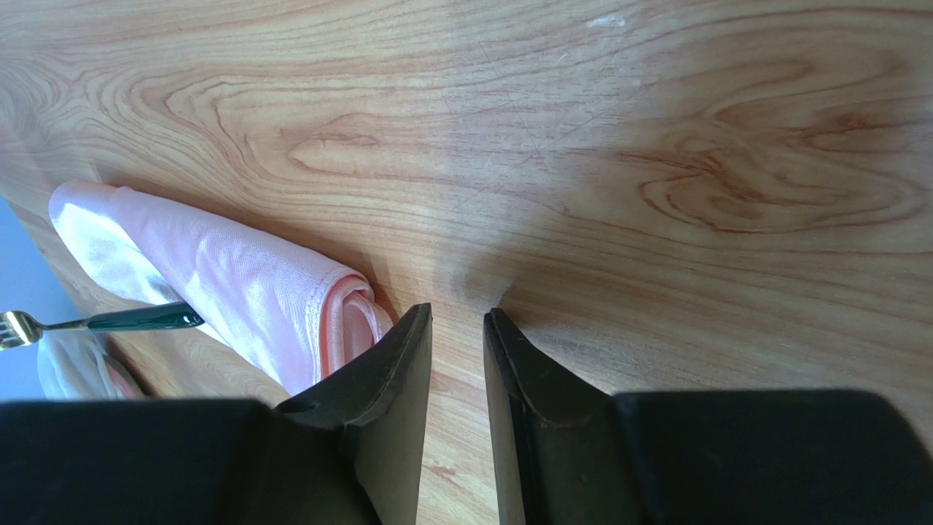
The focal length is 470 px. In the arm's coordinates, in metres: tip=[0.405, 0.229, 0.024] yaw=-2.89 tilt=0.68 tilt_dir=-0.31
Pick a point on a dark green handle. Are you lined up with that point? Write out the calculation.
Dark green handle: pixel (173, 316)
Spot straight below the gripper: (471, 303)
Gap right in the image: about -0.176 m
Gap up in the image: about -0.063 m
Image right, in the arm's axes = (cos(yaw), sin(yaw)) = (cos(-2.89), sin(-2.89)) = (-0.969, -0.249)
Image up, in the arm's axes = (-sin(yaw), cos(yaw)) = (0.249, -0.969)
Move = gap right * image right + gap up * image up = -0.176 * (-0.969, -0.249) + (-0.063) * (0.249, -0.969) = (0.155, 0.105) m
Goal = tip + move = (0.405, 0.229) + (0.155, 0.105) = (0.560, 0.334) m
Distance to move = sqrt(0.155^2 + 0.105^2) = 0.187 m
Lined up (within 0.02 m)? 0.187 >= 0.02, so no
